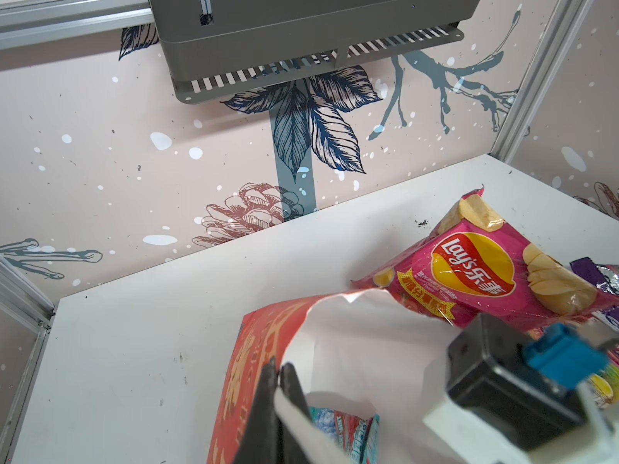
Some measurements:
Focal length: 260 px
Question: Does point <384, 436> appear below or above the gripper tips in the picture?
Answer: below

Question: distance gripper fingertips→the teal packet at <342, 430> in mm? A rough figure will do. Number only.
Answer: 231

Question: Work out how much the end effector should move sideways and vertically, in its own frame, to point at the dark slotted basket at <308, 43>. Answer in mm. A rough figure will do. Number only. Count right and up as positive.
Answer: (39, 127)

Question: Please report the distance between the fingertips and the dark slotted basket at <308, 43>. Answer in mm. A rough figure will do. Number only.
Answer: 310

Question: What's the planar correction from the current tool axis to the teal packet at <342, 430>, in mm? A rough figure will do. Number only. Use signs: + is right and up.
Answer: (69, -203)

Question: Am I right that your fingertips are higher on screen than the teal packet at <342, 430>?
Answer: yes

